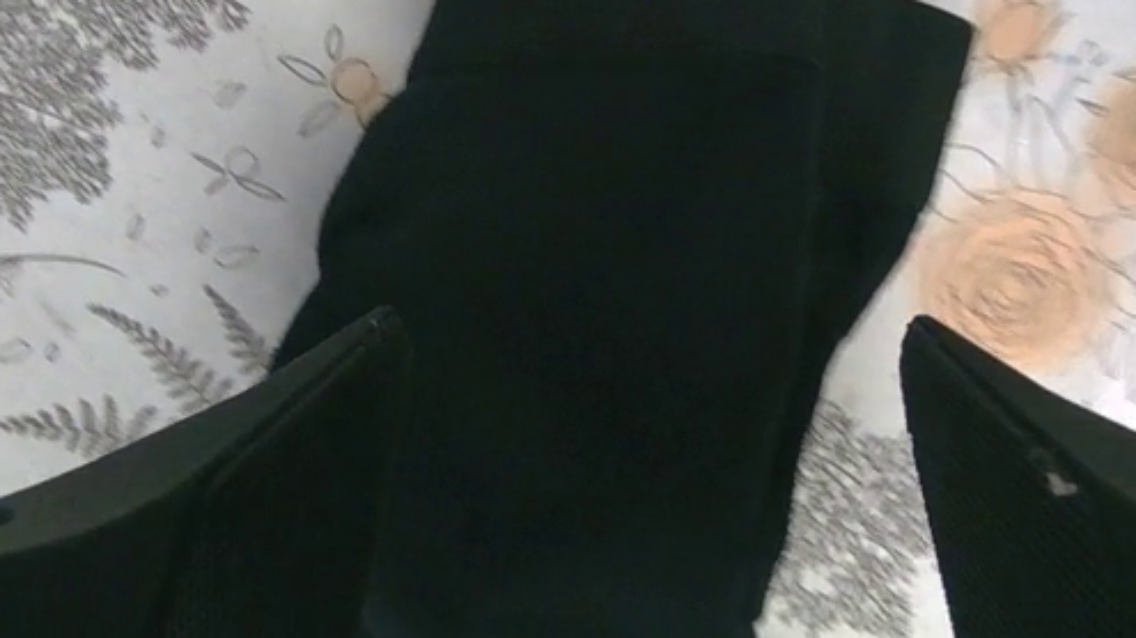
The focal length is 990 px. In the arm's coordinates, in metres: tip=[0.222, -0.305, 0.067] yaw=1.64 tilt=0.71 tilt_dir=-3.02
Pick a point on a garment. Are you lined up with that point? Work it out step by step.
Garment: at (609, 187)
Where the gripper would land, going straight down: (665, 298)
Gap right in the picture ~ -0.010 m
Gap up in the picture ~ 0.018 m
Picture right, in the arm's axes = (cos(yaw), sin(yaw)) = (cos(1.64), sin(1.64)) = (-0.069, 0.998)
Picture up, in the arm's axes = (-sin(yaw), cos(yaw)) = (-0.998, -0.069)
Move = gap right * picture right + gap up * picture up = -0.010 * (-0.069, 0.998) + 0.018 * (-0.998, -0.069) = (-0.017, -0.011) m
New position = tip + move = (0.222, -0.305) + (-0.017, -0.011) = (0.205, -0.316) m
Distance to move = sqrt((-0.017)**2 + (-0.011)**2) = 0.02025 m
Lined up (within 0.02 m)? 0.02025 >= 0.02, so no
